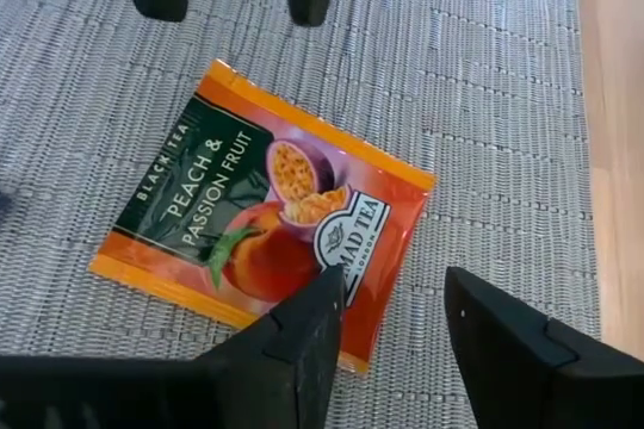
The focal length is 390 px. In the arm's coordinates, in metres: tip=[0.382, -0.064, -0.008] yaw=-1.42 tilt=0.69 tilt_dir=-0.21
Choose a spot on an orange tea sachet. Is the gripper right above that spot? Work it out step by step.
Orange tea sachet: pixel (262, 232)
Spot straight below the gripper: (371, 290)
Offset right in the image ≈ -0.034 m
Offset up in the image ≈ 0.016 m
Image right, in the arm's axes = (cos(yaw), sin(yaw)) = (cos(-1.42), sin(-1.42)) = (0.150, -0.989)
Image up, in the arm's axes = (-sin(yaw), cos(yaw)) = (0.989, 0.150)
Move = offset right · image right + offset up · image up = -0.034 · (0.150, -0.989) + 0.016 · (0.989, 0.150) = (0.011, 0.036) m
New position = tip + move = (0.382, -0.064) + (0.011, 0.036) = (0.393, -0.028) m
Length of the move = √(0.011² + 0.036²) = 0.038 m
Lined up (within 0.02 m)? 0.038 ≥ 0.02, so no
